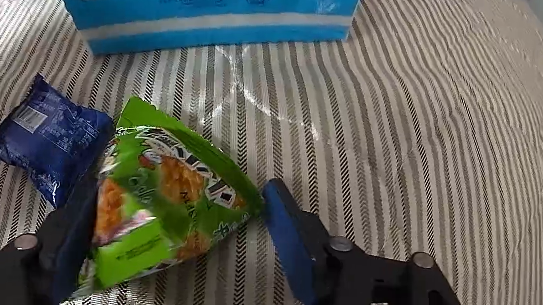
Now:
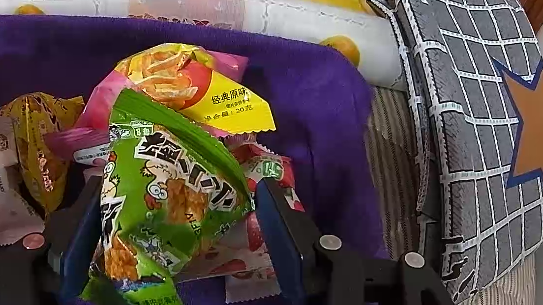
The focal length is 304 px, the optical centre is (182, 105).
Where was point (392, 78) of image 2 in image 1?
out of view
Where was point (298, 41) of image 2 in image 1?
out of view
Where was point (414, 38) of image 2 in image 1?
out of view
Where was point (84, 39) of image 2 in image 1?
out of view
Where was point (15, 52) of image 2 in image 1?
out of view
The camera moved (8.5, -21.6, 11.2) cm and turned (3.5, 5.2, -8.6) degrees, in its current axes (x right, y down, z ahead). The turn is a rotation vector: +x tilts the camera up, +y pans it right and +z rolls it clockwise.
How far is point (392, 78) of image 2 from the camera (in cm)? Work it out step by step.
Same point in image 1: out of view, so can't triangulate
Depth by eye ≈ 20.5 cm
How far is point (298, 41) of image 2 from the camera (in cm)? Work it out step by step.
Same point in image 1: out of view, so can't triangulate
Depth by eye ≈ 20.1 cm
